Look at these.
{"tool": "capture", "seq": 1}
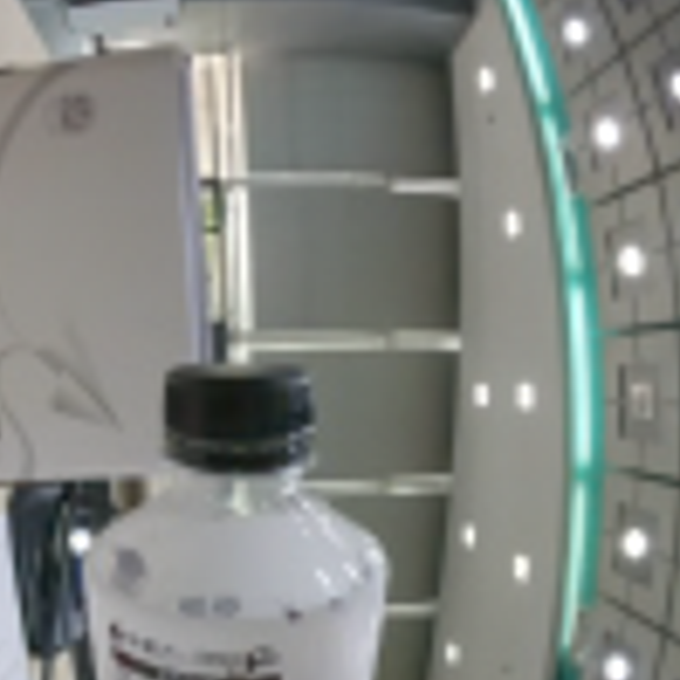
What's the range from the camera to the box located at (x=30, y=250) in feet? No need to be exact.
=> 1
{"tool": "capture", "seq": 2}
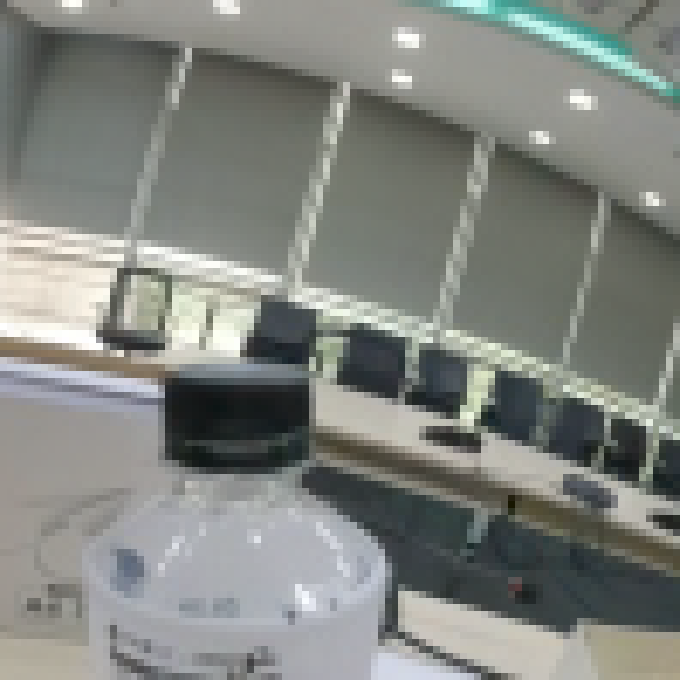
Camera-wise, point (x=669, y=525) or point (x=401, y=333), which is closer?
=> point (x=669, y=525)
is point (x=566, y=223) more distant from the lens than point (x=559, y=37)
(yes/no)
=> Yes.
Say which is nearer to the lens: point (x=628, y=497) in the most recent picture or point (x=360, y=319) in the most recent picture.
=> point (x=628, y=497) in the most recent picture
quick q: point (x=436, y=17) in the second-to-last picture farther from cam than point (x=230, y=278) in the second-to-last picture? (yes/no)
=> No.
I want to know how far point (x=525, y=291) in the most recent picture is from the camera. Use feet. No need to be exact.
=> 18
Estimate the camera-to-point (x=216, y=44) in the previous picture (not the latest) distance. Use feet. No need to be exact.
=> 15
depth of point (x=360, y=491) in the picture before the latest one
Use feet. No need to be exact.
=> 18
